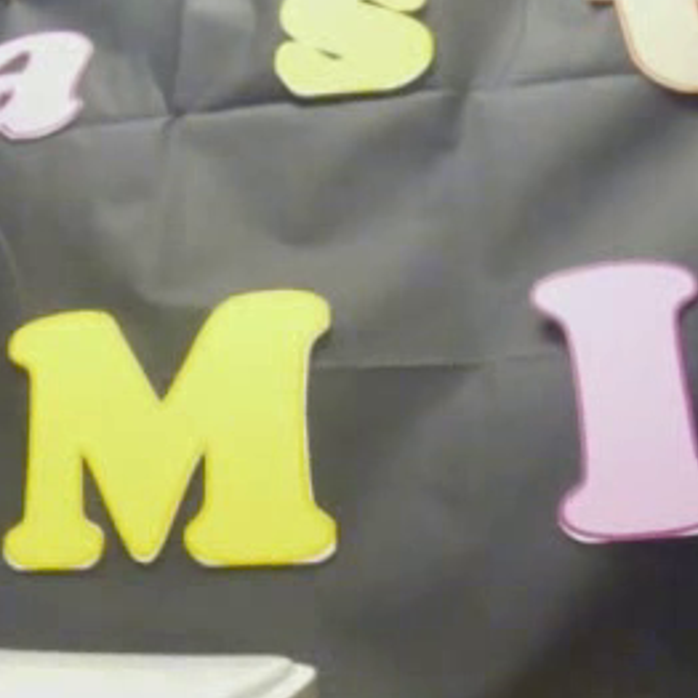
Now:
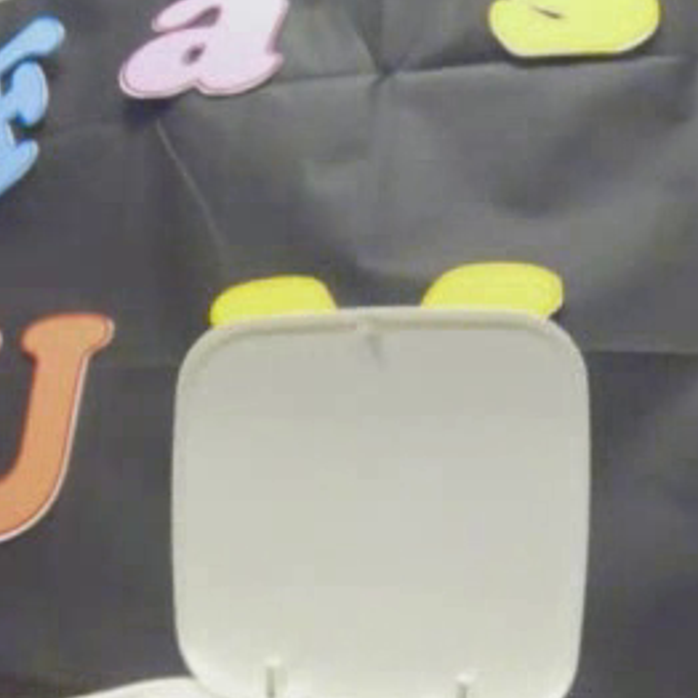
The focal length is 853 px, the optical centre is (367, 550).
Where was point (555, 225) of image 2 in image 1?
[324, 252]
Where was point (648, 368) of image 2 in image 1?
[410, 380]
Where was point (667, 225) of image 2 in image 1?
[429, 247]
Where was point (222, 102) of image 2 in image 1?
[25, 146]
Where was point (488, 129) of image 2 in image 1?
[267, 165]
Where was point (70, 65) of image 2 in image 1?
out of view
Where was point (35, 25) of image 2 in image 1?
out of view
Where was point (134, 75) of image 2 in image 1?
out of view
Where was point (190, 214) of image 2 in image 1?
out of view
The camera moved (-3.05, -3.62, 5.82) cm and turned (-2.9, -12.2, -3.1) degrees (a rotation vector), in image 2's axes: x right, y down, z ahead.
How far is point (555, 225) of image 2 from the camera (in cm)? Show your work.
In image 1: (324, 252)
Lens distortion: too large to triangulate
Depth by eye ≈ 73.9 cm
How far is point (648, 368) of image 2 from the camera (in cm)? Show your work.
In image 1: (410, 380)
Lens distortion: too large to triangulate
Depth by eye ≈ 70.1 cm
